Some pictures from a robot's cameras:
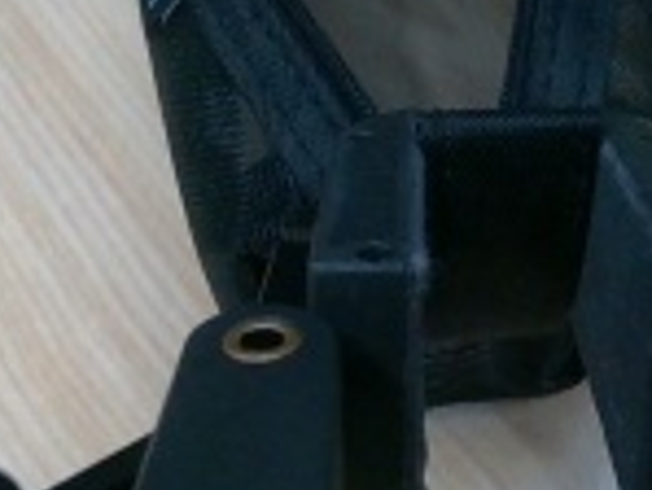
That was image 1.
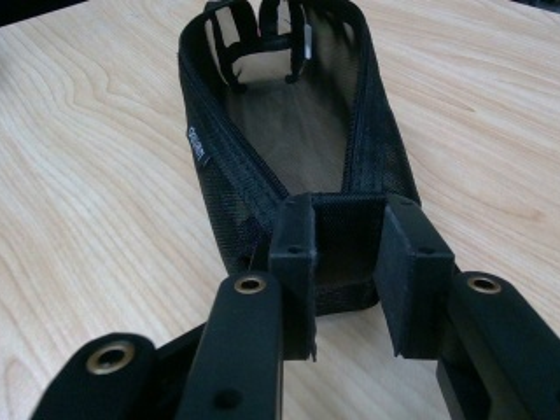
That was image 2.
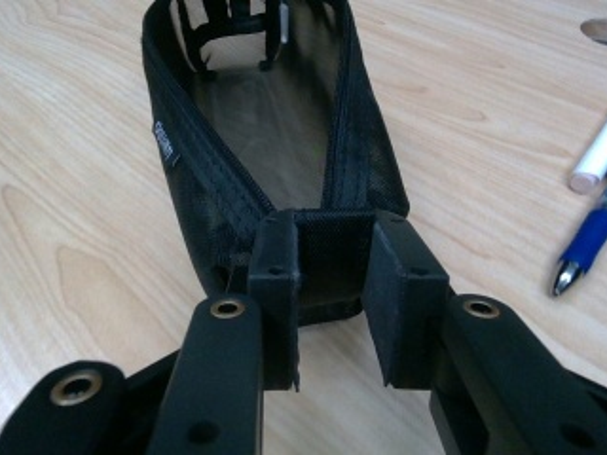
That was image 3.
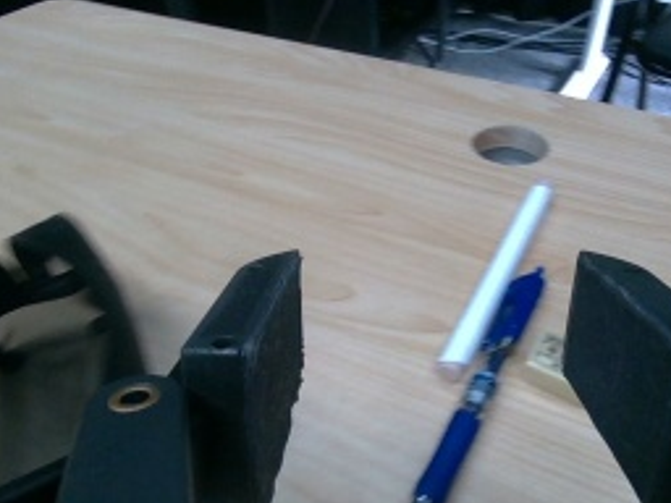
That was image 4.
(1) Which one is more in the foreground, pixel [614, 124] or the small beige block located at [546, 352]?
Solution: The small beige block located at [546, 352] is closer to the camera.
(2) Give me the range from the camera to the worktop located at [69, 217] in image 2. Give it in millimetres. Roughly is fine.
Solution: That's 216 mm.
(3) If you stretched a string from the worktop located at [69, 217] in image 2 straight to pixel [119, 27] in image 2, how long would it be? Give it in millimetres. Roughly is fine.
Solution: I get 251 mm.
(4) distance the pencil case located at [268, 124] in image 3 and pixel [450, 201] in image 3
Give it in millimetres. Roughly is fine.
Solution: They're about 110 mm apart.
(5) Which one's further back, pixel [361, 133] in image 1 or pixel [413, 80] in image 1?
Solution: Pixel [413, 80] in image 1, by depth.
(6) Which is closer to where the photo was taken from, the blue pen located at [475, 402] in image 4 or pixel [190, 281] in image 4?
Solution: The blue pen located at [475, 402] in image 4 is nearer.
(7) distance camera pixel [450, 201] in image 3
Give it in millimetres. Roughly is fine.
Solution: Somewhere near 208 mm.
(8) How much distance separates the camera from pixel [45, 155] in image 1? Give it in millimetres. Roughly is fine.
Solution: I'd estimate 207 mm.
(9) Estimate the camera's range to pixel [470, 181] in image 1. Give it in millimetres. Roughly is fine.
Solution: I'd say 94 mm.
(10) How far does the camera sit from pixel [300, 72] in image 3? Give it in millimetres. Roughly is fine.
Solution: It's about 256 mm away.
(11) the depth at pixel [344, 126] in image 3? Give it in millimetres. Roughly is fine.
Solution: Around 132 mm.
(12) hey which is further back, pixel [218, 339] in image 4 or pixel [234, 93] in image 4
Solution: Pixel [234, 93] in image 4 lies farther out.
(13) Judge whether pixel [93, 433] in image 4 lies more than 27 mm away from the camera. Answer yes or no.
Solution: Yes.
